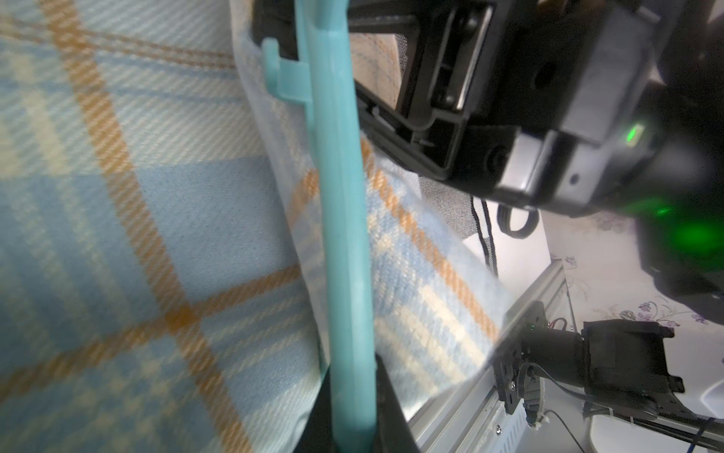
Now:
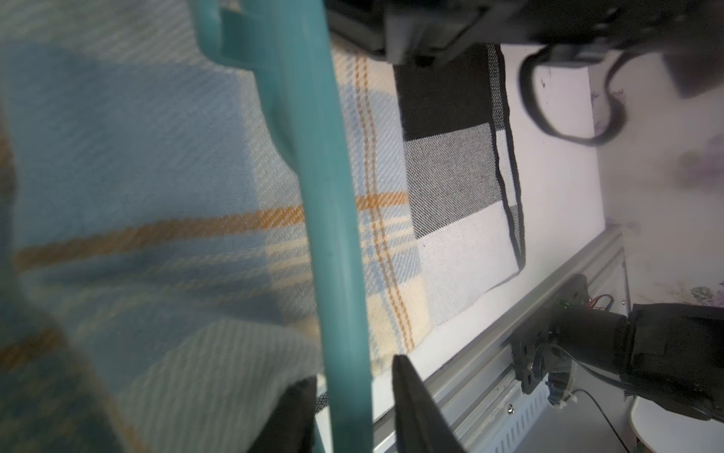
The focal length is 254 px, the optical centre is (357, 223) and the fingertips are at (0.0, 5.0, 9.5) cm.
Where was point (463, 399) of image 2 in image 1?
[459, 421]
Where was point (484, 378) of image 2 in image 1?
[474, 399]
